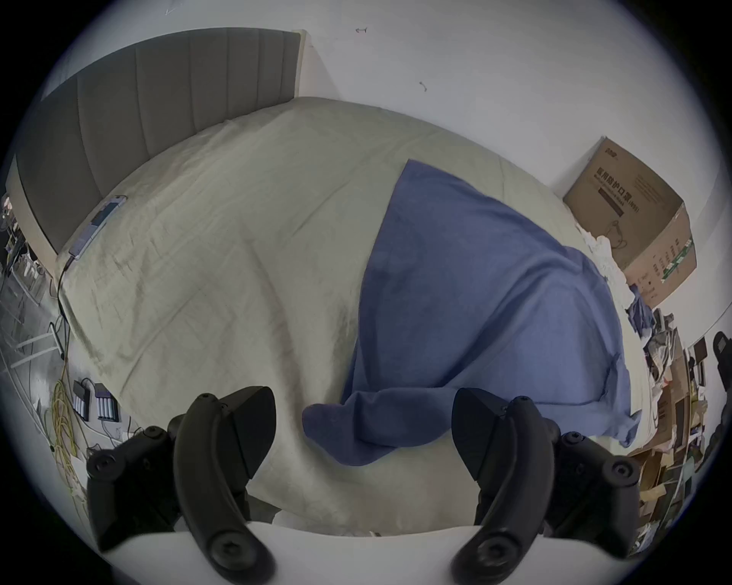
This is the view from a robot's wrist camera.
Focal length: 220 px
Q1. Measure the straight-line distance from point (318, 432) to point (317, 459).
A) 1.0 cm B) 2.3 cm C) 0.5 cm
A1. B

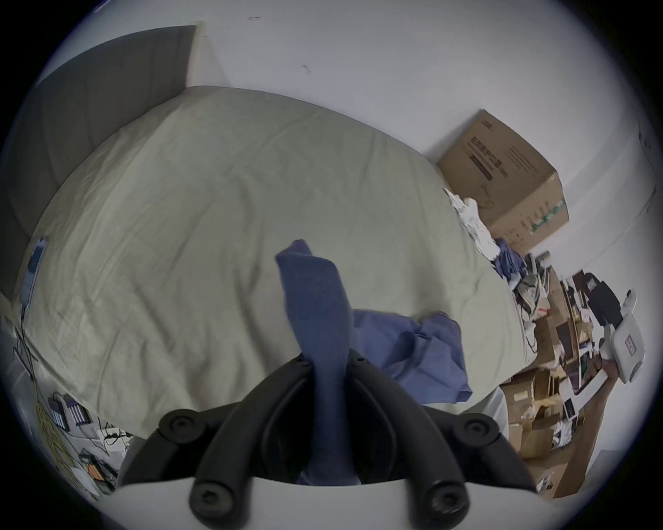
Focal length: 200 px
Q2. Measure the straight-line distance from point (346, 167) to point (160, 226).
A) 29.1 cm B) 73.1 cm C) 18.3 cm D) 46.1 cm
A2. D

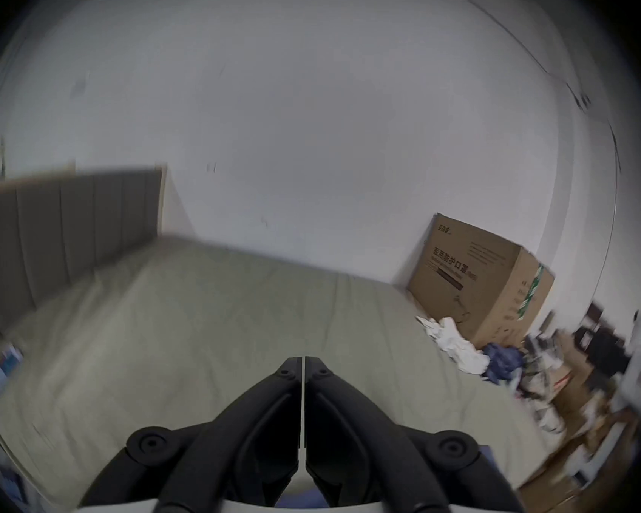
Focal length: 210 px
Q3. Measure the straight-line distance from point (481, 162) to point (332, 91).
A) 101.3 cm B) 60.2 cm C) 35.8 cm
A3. A

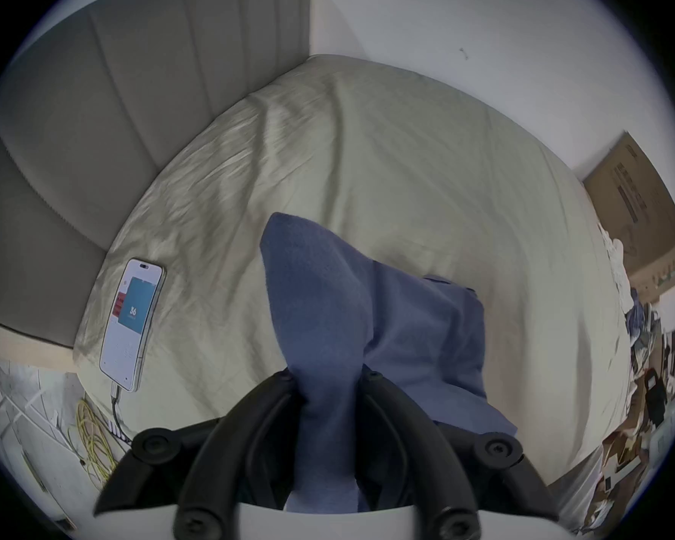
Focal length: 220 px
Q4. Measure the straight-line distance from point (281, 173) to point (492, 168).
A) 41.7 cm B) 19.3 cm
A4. A

